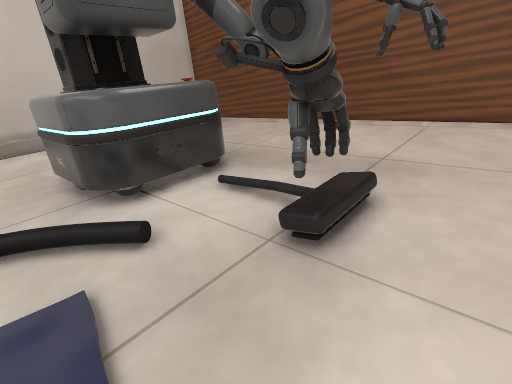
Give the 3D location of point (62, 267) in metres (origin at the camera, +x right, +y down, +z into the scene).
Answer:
(-0.297, 0.116, 0.428)

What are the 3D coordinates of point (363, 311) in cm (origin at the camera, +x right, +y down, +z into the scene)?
(11.4, 12.7, 29.7)

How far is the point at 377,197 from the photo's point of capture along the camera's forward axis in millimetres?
553

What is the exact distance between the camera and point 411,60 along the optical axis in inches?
45.61

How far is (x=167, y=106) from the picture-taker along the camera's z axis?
0.67 m

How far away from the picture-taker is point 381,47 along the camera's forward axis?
2.228 feet

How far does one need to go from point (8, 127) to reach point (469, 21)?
2.05 m

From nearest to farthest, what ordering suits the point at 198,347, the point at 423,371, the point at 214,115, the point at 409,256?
the point at 423,371 < the point at 198,347 < the point at 409,256 < the point at 214,115

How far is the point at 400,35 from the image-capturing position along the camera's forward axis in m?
1.15

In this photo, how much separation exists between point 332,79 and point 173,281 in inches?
12.80

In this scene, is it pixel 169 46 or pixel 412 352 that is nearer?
pixel 412 352

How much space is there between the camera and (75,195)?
736mm

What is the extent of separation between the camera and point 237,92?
6.112 feet

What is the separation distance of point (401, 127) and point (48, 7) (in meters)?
1.18

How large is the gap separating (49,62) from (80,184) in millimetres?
1212

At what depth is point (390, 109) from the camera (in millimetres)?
1275

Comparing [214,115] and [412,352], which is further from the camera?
[214,115]

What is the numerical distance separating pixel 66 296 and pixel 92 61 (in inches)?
27.04

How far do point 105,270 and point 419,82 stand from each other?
4.296 ft

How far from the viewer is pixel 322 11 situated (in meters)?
0.25

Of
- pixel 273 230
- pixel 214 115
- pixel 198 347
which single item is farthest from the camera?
pixel 214 115

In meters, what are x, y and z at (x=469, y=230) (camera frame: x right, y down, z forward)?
(0.319, 0.058, 0.418)

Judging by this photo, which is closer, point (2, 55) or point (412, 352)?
point (412, 352)
